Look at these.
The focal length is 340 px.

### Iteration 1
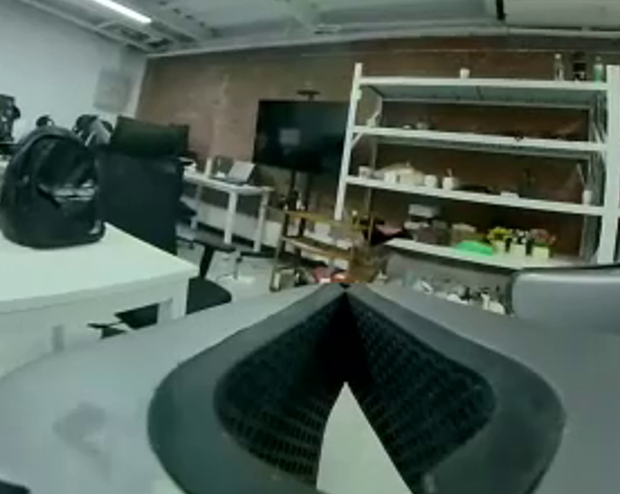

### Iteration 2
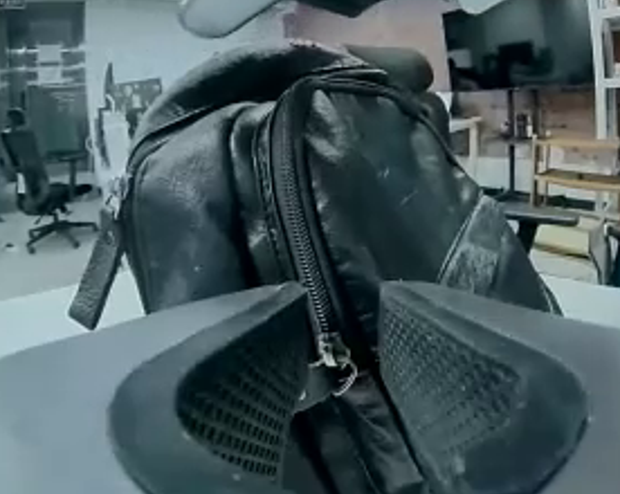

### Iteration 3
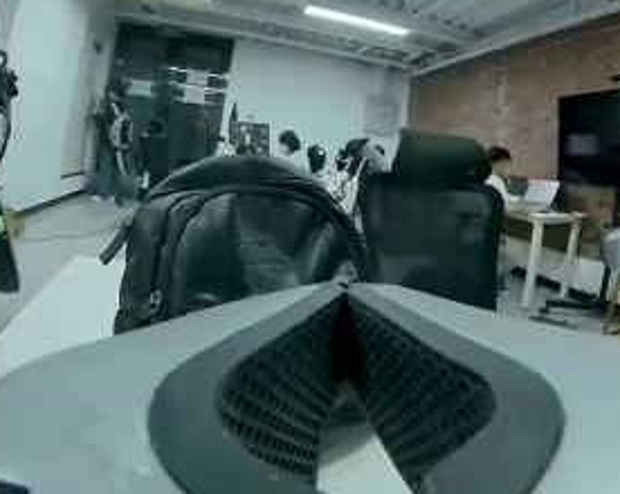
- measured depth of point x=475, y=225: 1.02 m
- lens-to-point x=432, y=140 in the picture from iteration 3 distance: 0.96 m
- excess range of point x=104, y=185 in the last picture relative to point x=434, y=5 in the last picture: 1.52 m
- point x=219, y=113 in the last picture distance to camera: 4.51 m
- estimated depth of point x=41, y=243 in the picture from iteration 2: 2.69 m
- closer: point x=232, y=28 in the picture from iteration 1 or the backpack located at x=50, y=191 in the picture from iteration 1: the backpack located at x=50, y=191 in the picture from iteration 1
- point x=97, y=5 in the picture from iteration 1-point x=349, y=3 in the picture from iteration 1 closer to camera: point x=349, y=3 in the picture from iteration 1
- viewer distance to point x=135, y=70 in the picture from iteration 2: 3.83 m
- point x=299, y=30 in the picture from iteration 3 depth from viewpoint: 3.98 m
